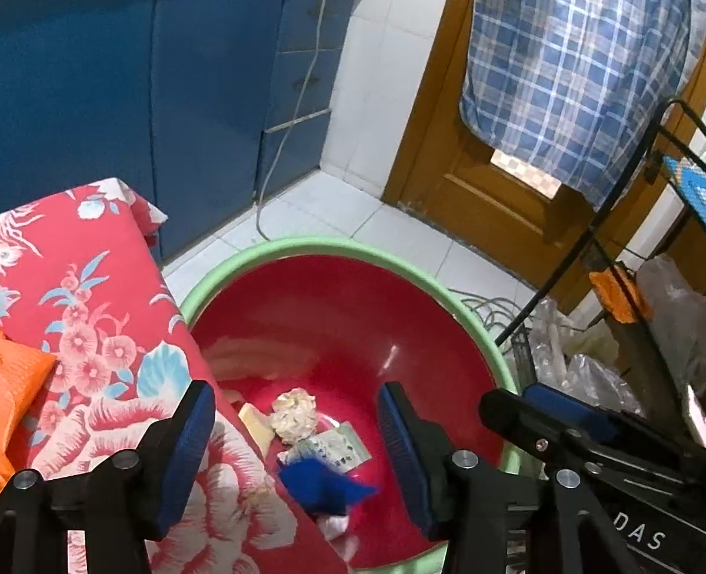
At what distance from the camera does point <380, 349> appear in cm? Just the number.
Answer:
36.0
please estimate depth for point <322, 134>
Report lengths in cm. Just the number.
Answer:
126.1
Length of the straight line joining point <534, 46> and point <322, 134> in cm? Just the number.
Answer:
82.0
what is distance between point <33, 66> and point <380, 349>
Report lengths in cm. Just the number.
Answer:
60.7
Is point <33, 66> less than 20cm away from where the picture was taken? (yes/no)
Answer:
no
